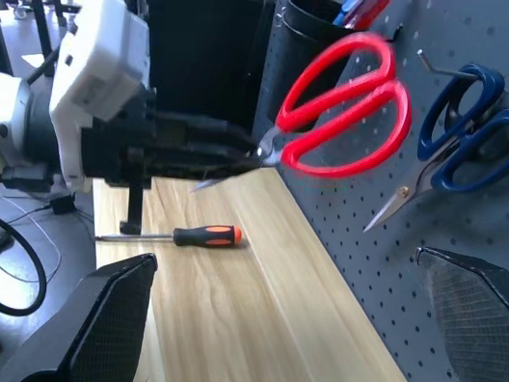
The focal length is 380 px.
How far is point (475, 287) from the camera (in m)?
0.08
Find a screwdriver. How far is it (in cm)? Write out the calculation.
Location: (211, 235)
Opposite edges: (99, 236), (242, 236)
Span in the image = 242 − 99 = 143 px
True span ≈ 16.9 cm
Depth = focal length × true span ÷ span in the image = 380 × 16.9 ÷ 143 = 44.9 cm
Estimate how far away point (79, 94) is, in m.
0.17
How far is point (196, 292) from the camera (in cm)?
41.3
